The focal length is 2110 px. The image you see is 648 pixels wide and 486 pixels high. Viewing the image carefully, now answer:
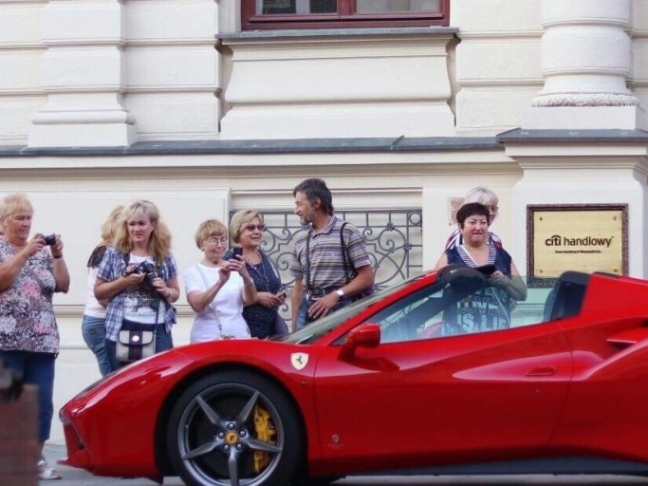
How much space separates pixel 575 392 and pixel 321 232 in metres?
3.23

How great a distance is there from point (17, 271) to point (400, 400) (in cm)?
278

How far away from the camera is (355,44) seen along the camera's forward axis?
52.3 feet

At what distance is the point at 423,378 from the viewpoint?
10004 millimetres

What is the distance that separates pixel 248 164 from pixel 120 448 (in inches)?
217

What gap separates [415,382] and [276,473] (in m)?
0.80

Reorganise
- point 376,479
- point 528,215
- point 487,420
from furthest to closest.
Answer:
point 528,215
point 376,479
point 487,420

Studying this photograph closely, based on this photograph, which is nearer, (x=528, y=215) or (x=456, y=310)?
(x=456, y=310)

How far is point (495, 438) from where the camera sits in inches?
390

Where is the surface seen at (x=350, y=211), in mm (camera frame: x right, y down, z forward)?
(196, -235, 15605)

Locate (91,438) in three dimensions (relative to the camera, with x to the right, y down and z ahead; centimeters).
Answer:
(-113, 95, 1040)

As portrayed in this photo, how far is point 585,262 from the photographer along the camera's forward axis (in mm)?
14857

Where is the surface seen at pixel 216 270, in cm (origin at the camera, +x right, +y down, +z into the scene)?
(-64, 16, 1272)

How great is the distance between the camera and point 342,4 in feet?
53.1

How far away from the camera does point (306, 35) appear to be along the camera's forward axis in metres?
15.9

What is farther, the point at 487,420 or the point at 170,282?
the point at 170,282

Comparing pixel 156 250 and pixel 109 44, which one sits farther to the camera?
pixel 109 44

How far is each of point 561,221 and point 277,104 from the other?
97.2 inches

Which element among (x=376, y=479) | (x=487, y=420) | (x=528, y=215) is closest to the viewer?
(x=487, y=420)

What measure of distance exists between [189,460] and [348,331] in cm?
99

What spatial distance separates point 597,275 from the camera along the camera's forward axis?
33.2ft

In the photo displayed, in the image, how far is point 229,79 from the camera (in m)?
16.1

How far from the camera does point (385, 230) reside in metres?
15.6
